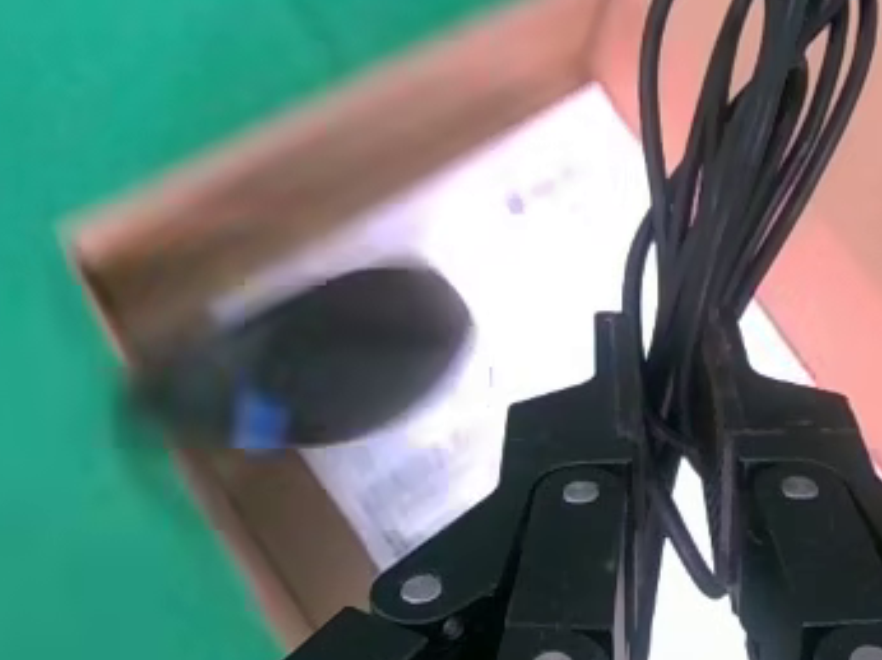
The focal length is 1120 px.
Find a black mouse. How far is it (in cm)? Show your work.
Pixel: (294, 378)
Edge pixels: (173, 429), (465, 308)
Size in the image = √((465 - 173)² + (429 - 308)²) = 316 px
Physical size ≈ 9.2 cm
Distance = focal length × physical size / size in the image = 1120 × 9.2 / 316 = 32.6 cm
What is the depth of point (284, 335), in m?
0.328
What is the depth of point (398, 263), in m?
0.348
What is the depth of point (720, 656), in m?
0.330
